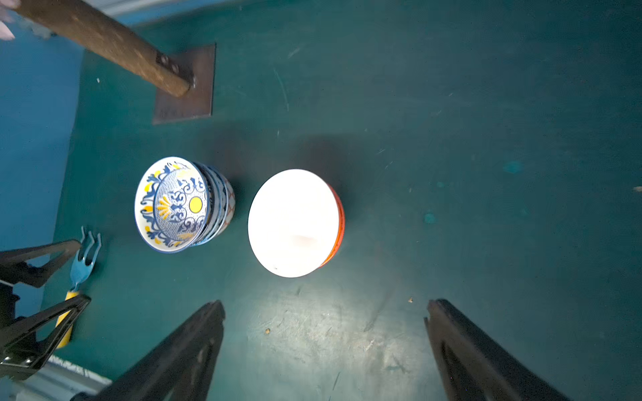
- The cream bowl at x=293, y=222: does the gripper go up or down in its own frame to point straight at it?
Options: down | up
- down
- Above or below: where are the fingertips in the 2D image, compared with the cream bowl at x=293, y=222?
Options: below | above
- below
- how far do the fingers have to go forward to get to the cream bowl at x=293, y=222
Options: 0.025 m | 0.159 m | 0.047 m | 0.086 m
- 0.159 m
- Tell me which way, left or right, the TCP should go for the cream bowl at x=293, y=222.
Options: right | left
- left
